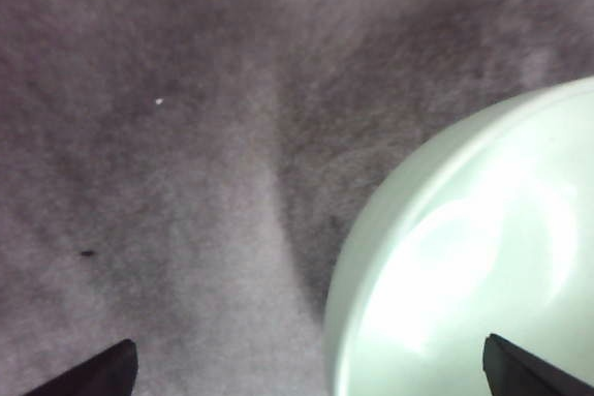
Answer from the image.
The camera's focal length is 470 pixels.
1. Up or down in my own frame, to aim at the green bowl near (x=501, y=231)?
Up.
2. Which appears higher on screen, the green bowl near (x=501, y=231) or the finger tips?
The green bowl near (x=501, y=231).
